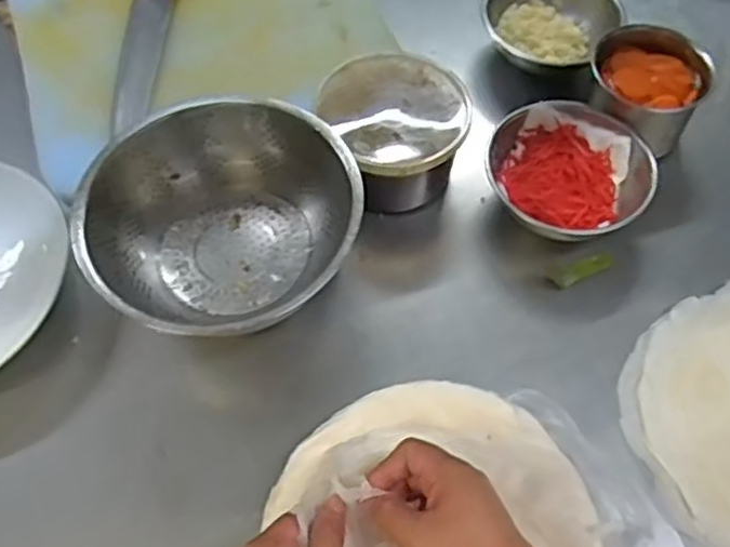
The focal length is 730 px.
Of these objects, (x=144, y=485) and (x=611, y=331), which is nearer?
(x=144, y=485)

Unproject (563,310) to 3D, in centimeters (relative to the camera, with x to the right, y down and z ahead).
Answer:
(18.2, 3.4, 66.0)

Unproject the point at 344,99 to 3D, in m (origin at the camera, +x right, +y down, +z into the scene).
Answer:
(-0.019, -0.165, 0.693)

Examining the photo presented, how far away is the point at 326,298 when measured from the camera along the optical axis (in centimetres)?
68.4

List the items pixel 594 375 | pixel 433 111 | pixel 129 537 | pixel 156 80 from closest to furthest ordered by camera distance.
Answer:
pixel 129 537 < pixel 594 375 < pixel 433 111 < pixel 156 80

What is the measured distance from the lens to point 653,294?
0.677 m

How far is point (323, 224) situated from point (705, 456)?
377 millimetres

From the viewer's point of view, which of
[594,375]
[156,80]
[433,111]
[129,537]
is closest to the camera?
[129,537]

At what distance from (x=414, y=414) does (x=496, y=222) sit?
0.243m

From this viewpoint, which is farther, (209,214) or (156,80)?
(156,80)

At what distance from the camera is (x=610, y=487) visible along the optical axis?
0.557 metres

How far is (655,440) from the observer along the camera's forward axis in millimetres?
593

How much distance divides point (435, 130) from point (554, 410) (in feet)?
0.892

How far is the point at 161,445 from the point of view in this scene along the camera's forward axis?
0.609 metres

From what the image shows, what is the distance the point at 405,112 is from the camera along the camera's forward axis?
0.693 metres

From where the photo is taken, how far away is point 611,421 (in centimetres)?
60.7

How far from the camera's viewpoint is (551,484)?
0.534 m

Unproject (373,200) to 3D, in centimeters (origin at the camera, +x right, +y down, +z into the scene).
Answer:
(0.9, -7.1, 70.4)

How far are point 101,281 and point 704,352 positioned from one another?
51.1cm

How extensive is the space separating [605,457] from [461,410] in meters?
0.129

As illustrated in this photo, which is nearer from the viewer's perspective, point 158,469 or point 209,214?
point 158,469

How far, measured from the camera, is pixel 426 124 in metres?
0.671

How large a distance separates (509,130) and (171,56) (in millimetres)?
370
